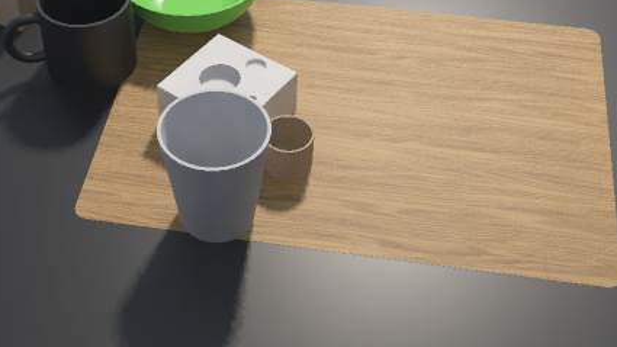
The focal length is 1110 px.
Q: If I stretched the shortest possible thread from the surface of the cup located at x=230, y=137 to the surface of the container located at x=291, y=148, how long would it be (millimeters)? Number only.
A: 26
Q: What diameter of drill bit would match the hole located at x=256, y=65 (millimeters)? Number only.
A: 19
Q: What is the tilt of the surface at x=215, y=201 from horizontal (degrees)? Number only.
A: 82
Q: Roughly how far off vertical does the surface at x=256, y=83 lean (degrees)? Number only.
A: 90
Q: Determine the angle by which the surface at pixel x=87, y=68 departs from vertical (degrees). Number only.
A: 0
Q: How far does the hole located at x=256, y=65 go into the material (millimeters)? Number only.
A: 4
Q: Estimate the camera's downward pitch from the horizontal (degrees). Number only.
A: 48
